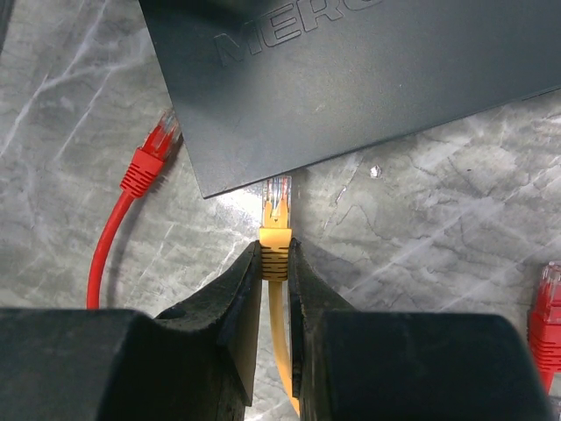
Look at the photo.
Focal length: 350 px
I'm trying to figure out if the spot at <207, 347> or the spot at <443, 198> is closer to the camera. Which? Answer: The spot at <207, 347>.
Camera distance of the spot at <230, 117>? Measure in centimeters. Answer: 13.3 cm.
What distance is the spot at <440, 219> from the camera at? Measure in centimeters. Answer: 14.1 cm.
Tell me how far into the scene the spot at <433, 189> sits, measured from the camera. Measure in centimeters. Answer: 14.0 cm.
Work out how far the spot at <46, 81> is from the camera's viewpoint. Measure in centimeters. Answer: 17.6 cm.
